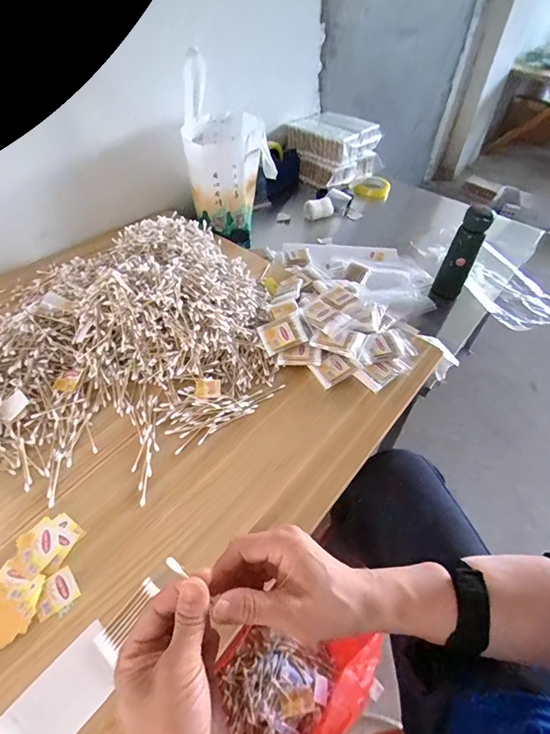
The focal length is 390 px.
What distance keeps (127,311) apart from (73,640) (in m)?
0.444

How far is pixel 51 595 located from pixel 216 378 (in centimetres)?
36.7

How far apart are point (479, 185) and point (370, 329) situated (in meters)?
2.072

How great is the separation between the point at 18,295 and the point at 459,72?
7.948ft

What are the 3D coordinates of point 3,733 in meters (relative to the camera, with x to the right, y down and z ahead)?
(-0.259, 0.349, 0.373)

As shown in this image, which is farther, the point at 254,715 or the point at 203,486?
the point at 254,715

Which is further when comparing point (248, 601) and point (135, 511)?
point (135, 511)

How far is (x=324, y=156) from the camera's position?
4.126 ft

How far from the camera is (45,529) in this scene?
0.502 metres

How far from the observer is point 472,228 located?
2.847 feet

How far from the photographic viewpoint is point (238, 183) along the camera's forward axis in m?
0.946

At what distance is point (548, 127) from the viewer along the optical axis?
2.024 metres

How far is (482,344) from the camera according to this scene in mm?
1527

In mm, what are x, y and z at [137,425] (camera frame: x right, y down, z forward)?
(-215, 92, 612)

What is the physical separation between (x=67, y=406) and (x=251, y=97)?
1.405 metres

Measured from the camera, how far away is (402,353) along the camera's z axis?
71.8 cm

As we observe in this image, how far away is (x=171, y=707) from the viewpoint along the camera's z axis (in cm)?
23.3

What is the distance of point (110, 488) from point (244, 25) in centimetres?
149.5

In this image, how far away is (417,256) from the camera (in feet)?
3.703

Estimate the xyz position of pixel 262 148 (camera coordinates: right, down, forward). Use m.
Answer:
(-0.030, -0.534, 0.955)

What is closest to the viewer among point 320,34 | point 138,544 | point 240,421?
point 138,544

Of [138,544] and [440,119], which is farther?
[440,119]

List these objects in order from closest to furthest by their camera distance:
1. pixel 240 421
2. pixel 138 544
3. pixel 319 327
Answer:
pixel 138 544 → pixel 240 421 → pixel 319 327
